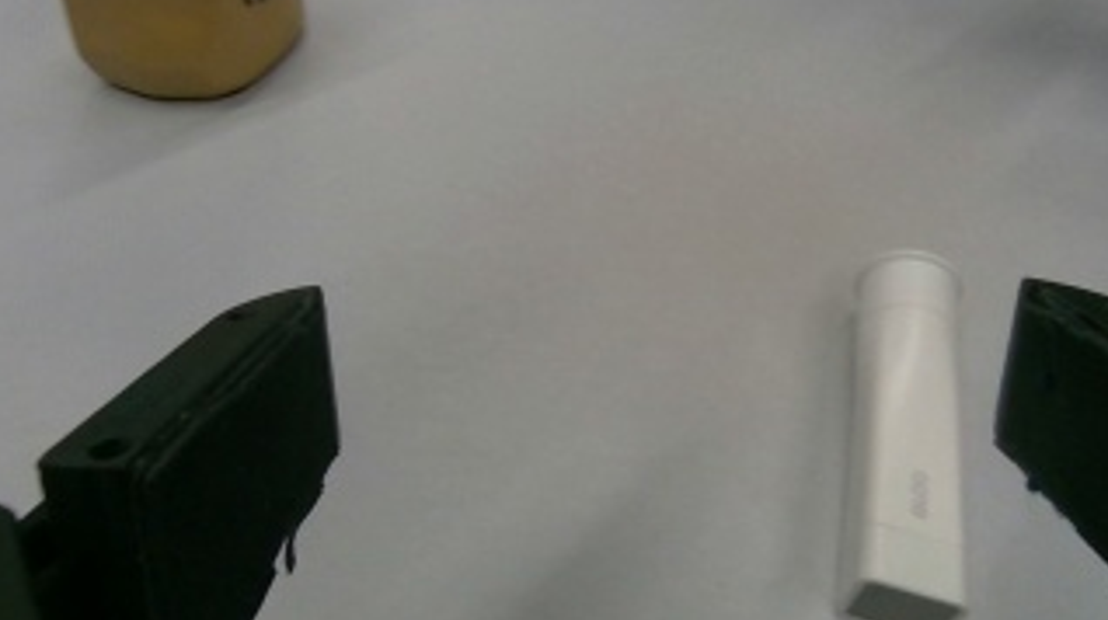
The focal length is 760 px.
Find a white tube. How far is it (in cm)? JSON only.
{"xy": [907, 440], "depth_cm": 15.8}
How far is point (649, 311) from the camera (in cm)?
20.9
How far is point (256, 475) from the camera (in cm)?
7.4
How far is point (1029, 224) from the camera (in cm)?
24.3
